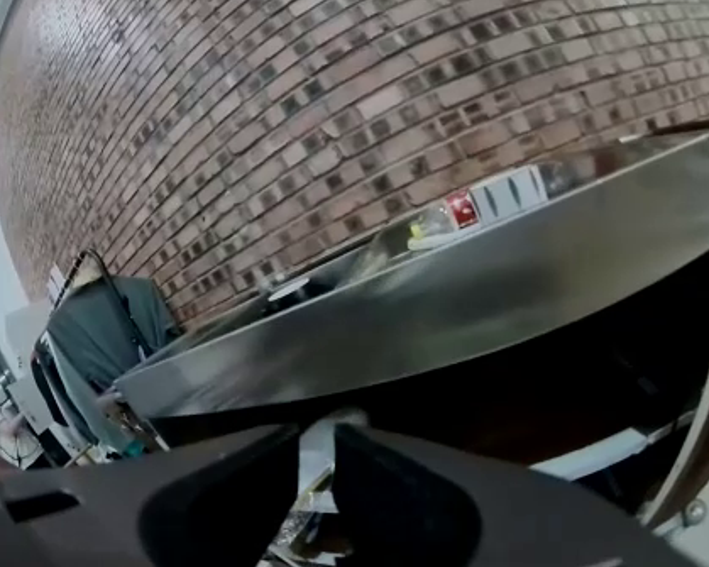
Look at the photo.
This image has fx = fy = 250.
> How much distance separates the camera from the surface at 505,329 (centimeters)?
15.3 centimeters
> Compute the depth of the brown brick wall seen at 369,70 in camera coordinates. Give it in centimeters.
52.0 centimeters
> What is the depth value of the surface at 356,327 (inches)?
6.7 inches
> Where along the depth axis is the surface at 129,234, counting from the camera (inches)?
31.6 inches
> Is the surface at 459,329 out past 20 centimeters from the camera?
No
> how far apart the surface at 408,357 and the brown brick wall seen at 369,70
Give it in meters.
0.661 meters
